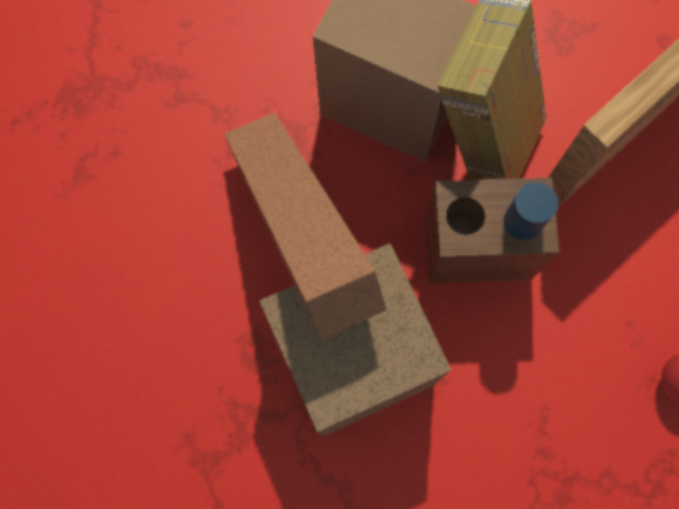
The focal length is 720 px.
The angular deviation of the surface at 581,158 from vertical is 0°.
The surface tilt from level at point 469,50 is 21°.
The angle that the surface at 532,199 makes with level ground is 0°.
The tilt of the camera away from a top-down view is 16°.
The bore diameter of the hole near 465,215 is 28 millimeters.
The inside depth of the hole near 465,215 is 30 millimeters.
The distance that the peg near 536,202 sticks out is 38 millimeters.
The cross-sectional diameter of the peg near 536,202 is 28 millimeters.
